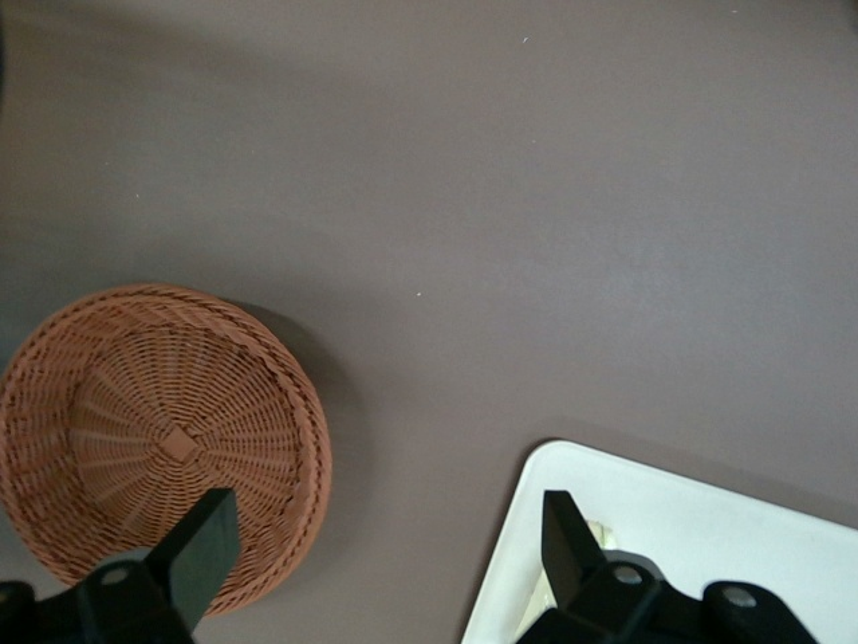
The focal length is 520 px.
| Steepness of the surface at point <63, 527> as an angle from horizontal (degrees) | 55 |
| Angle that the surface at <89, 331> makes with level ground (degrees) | 57 |
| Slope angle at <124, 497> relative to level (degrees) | 1 |
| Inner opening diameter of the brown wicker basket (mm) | 265 |
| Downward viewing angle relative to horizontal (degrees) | 84 |
